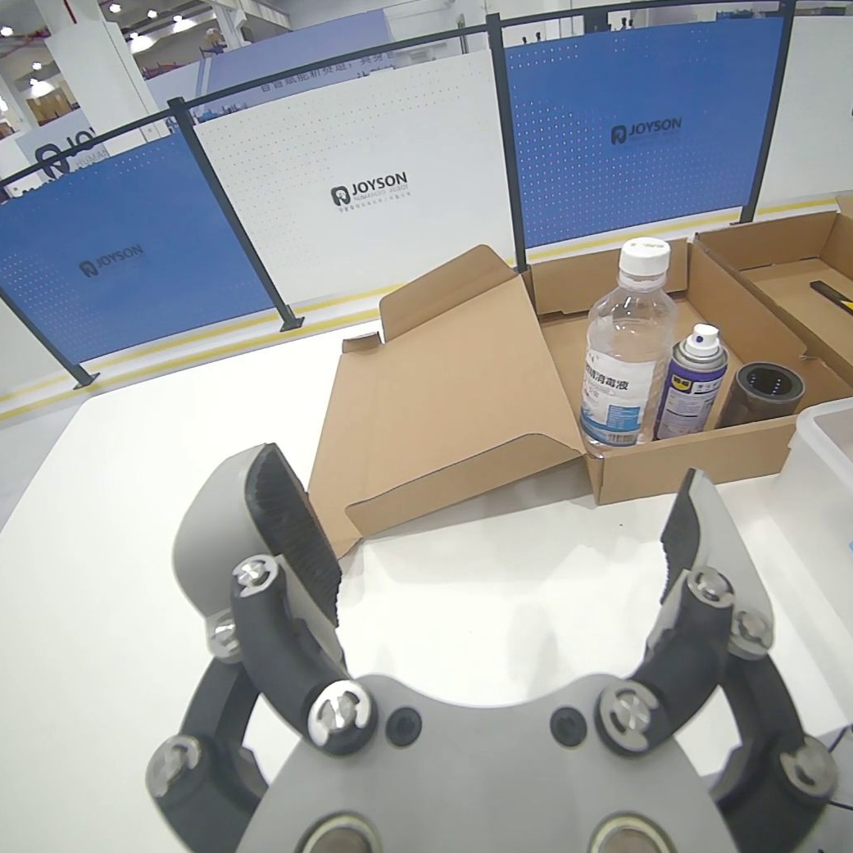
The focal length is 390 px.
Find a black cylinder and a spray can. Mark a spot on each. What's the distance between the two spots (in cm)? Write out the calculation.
Black cylinder: pixel (765, 392), depth ≈ 31.8 cm
Spray can: pixel (700, 359), depth ≈ 29.4 cm
Offset across the image ≈ 7.2 cm
Depth offset = 31.8 - 29.4 = 2.4 cm
Total distance = √(offset across the image² + depth offset²) = √(7.2² + 2.4²) = 7.6 cm
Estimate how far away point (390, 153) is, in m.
1.931
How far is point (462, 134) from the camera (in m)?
1.915
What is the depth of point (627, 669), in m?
0.254
